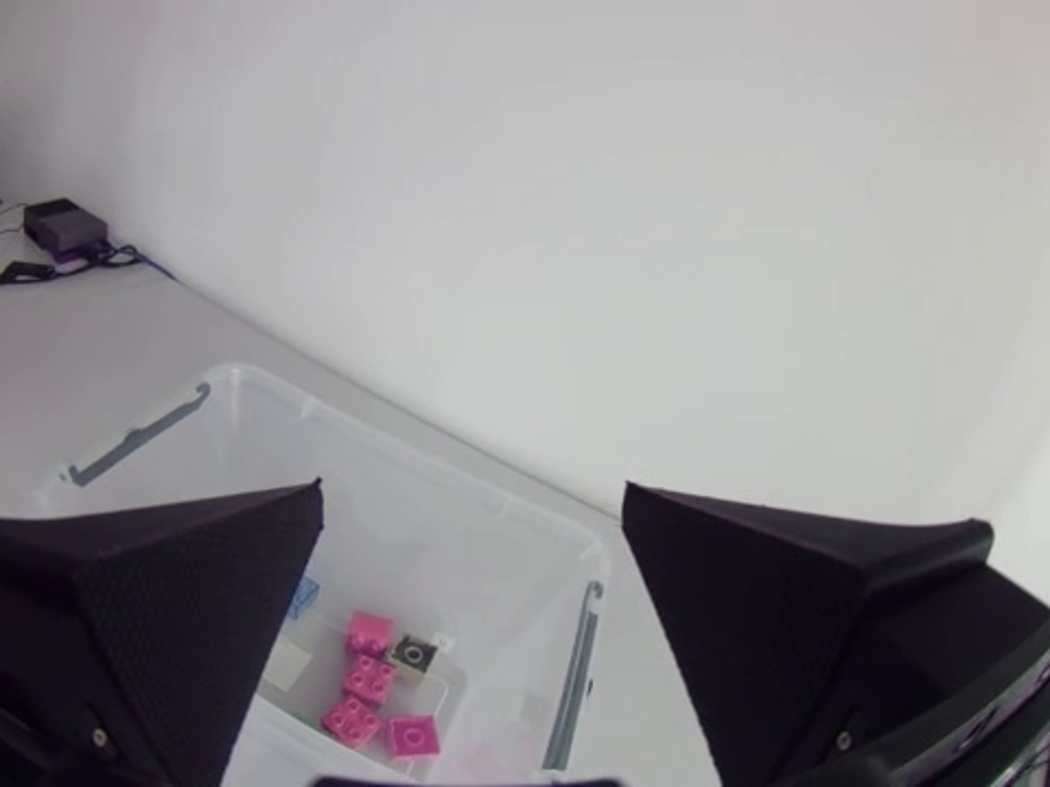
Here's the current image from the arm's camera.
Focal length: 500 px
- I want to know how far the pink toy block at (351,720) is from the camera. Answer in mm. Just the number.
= 267
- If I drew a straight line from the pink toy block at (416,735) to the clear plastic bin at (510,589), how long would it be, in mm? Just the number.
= 128
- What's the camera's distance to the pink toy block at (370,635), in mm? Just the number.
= 324
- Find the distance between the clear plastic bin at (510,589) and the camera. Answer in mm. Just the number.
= 307
